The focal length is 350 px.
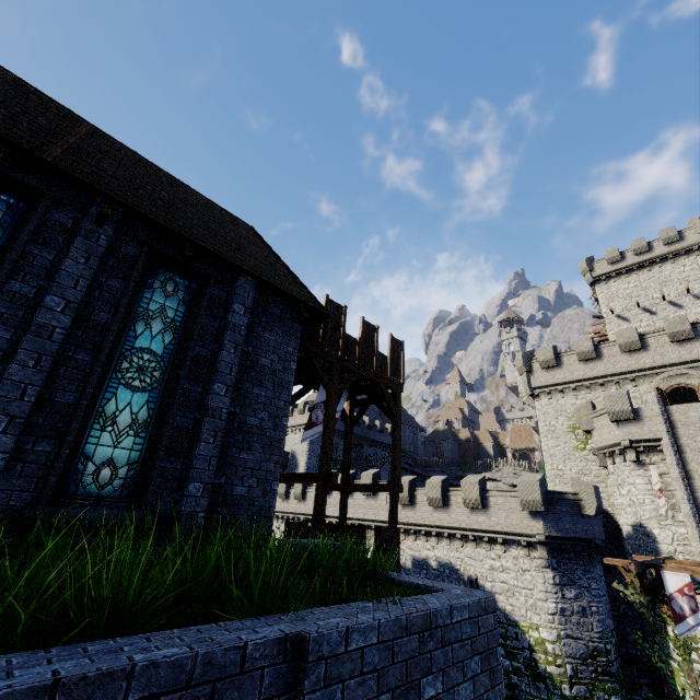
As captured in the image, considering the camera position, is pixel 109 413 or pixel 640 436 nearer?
pixel 109 413

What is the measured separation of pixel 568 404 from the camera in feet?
97.9

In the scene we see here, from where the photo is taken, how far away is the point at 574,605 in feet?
66.2

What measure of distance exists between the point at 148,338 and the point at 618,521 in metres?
31.9

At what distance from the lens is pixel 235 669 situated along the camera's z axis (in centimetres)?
248

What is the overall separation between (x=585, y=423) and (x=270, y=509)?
27345 millimetres

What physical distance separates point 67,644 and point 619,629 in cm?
3052

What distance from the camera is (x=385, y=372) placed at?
15.2m

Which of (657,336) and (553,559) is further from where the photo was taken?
(657,336)

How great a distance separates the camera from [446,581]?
24.7m

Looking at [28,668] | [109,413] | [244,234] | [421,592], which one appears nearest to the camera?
[28,668]

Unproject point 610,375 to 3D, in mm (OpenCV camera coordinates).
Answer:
(20927, 2062, 28078)

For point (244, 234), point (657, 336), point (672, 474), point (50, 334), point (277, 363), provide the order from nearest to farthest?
point (50, 334), point (277, 363), point (244, 234), point (672, 474), point (657, 336)

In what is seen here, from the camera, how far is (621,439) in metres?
23.3

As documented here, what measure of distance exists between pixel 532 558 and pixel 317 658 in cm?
2437

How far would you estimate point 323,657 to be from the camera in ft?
9.38

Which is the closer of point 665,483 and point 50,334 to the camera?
point 50,334

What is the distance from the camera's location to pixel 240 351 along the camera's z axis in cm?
783

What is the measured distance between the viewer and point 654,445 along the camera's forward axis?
22172 millimetres

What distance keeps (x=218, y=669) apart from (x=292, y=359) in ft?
23.9

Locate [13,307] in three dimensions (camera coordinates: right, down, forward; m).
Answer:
(-5.25, -0.66, 5.46)

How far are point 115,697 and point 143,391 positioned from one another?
5.47m

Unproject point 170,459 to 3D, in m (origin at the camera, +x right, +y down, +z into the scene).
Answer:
(-3.33, 2.04, 6.48)
